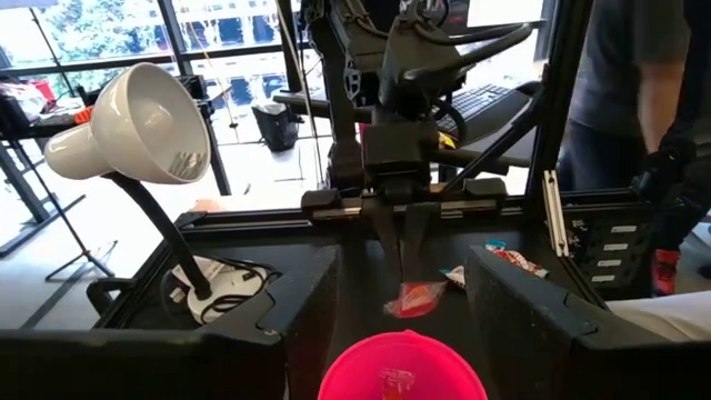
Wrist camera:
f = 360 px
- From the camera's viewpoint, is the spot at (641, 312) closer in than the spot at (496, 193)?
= nope
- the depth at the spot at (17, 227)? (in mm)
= 2385
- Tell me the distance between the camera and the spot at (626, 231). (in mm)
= 695
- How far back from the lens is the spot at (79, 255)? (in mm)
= 2094
